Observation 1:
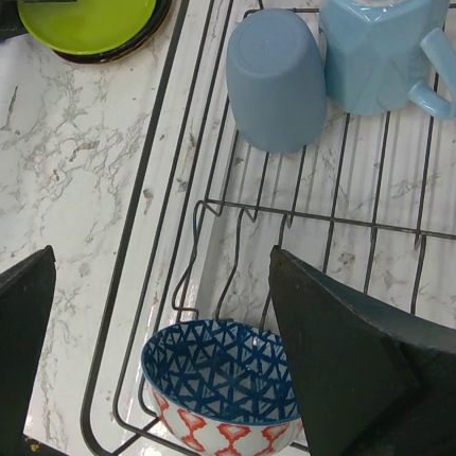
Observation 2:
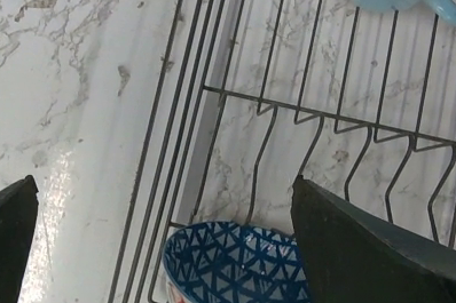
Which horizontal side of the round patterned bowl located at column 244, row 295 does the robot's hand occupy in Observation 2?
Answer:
Left
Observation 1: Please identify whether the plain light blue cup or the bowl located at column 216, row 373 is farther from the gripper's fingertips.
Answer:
The bowl
